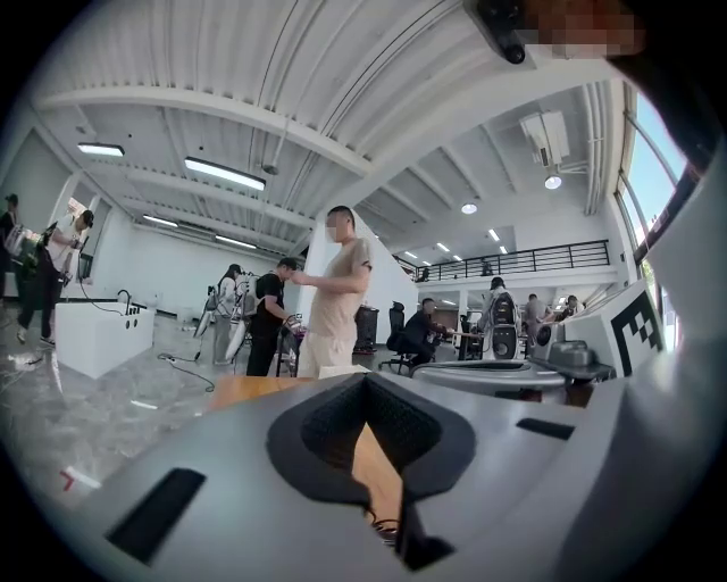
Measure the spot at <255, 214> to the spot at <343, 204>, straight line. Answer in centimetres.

257.2 centimetres

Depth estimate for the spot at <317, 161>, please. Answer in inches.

78.5 inches

